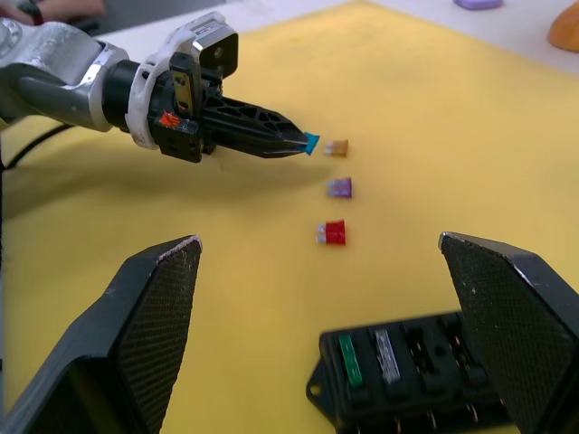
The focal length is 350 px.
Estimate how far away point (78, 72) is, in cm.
25.1
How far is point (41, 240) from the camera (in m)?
0.252
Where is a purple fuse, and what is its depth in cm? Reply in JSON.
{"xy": [340, 187], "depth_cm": 26.8}
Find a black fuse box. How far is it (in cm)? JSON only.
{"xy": [411, 375], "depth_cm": 15.0}
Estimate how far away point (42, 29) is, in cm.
25.7
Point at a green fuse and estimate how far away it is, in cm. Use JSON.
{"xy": [348, 354], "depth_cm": 15.6}
